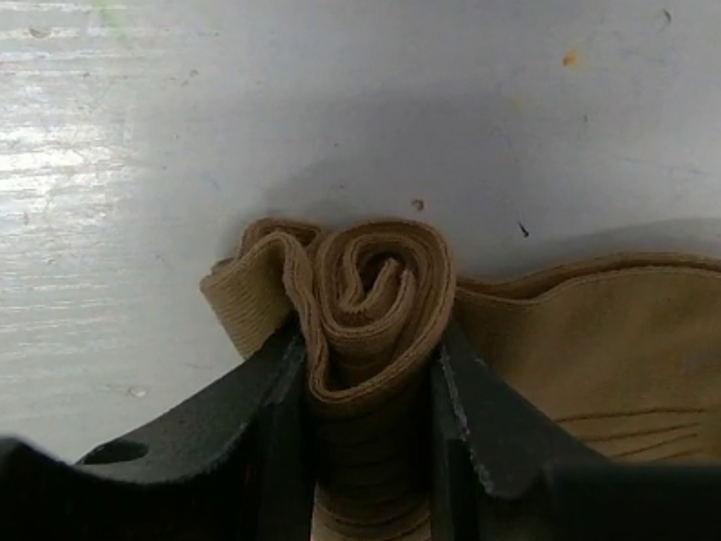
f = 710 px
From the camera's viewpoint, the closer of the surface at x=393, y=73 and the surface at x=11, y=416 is the surface at x=393, y=73.
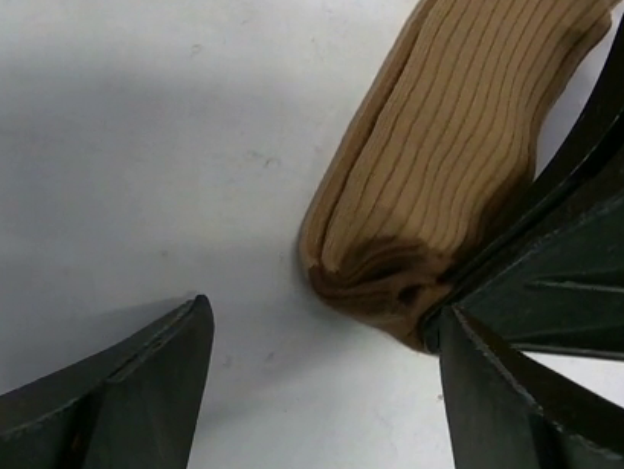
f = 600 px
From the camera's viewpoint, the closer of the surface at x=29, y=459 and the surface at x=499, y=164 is the surface at x=29, y=459.
